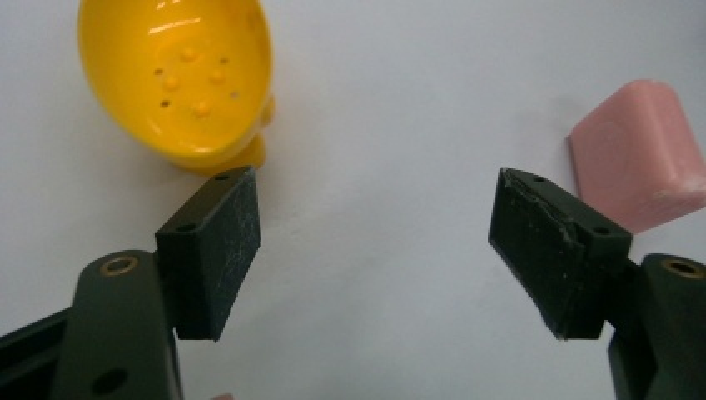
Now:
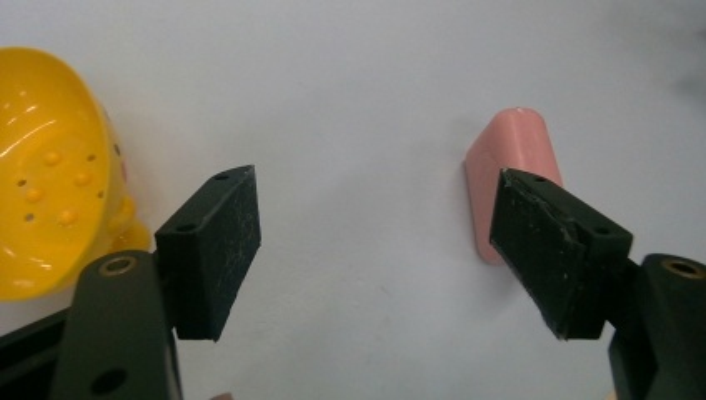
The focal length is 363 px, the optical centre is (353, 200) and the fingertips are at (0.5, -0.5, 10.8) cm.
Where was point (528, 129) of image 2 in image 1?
[661, 101]
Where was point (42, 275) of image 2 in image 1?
[191, 157]
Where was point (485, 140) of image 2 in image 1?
[606, 111]
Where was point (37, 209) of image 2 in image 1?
[173, 97]
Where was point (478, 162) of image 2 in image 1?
[592, 134]
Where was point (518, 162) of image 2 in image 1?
[653, 131]
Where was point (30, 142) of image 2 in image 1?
[170, 34]
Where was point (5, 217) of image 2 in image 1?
[144, 100]
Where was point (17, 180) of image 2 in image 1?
[154, 69]
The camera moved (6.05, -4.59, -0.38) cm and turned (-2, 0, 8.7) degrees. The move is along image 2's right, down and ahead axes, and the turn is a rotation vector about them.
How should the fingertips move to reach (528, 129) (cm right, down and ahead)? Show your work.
Match in image 1: (661, 101)
Lens distortion: small
Corrected for the turn = (661, 101) rotated by (2, 0, -8.7) degrees = (645, 41)
Shift in x = 645 − 528 = 117 px
Pixels from centre = 645 − 353 = 292 px
Depth = (focal length × move right − pixels from centre × move ahead) ÷ shift = (363 × 6.05 − 292 × (-0.38)) ÷ 117 = (2196.15 − (-110.96)) ÷ 117 = 2307.11 ÷ 117 = 19.7 cm
Right of the camera = (x − centre x) × depth ÷ focal length = (528 − 353) × 19.7 ÷ 363 = 9.5 cm
Down from the camera = (y − centre y) × depth ÷ focal length = (129 − 200) × 19.7 ÷ 363 = -3.9 cm
Offset = (right, down, depth) − fingertips = (9.5, -3.9, 19.7) − (0.5, -0.5, 10.8) = (9.0, -3.4, 8.9) cm
Between the fingers? no
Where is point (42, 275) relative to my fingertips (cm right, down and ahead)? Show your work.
Match in image 1: (191, 157)
Lens distortion: small
Corrected for the turn = (191, 157) rotated by (2, 0, -8.7) degrees = (185, 169)
Shift in x = 185 − 42 = 143 px
Pixels from centre = 185 − 353 = -168 px
Depth = (focal length × move right − pixels from centre × move ahead) ÷ shift = (363 × 6.05 − (-168) × (-0.38)) ÷ 143 = (2196.15 − 63.84) ÷ 143 = 2132.31 ÷ 143 = 14.9 cm
Right of the camera ≈ -12.9 cm
Down from the camera ≈ 3.2 cm
Offset = (right, down, depth) − fingertips = (-12.9, 3.2, 14.9) − (0.5, -0.5, 10.8) = (-13.4, 3.7, 4.1) cm
Between the fingers? no
